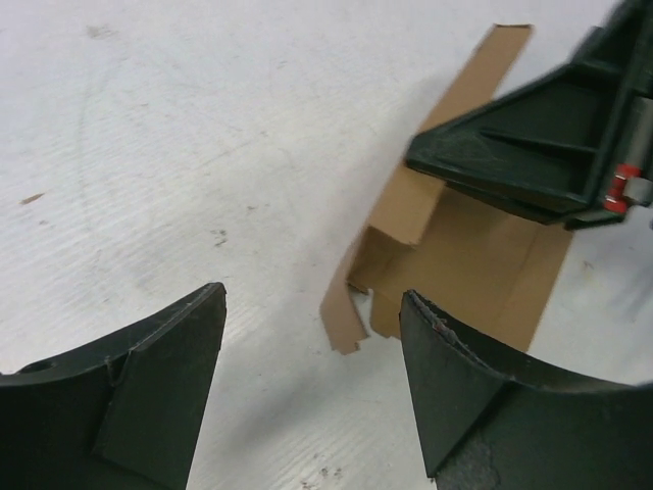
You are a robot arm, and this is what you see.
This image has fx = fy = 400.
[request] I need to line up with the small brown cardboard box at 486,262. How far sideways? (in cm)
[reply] 11.3 to the right
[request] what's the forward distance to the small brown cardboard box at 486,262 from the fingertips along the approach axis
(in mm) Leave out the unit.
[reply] 85
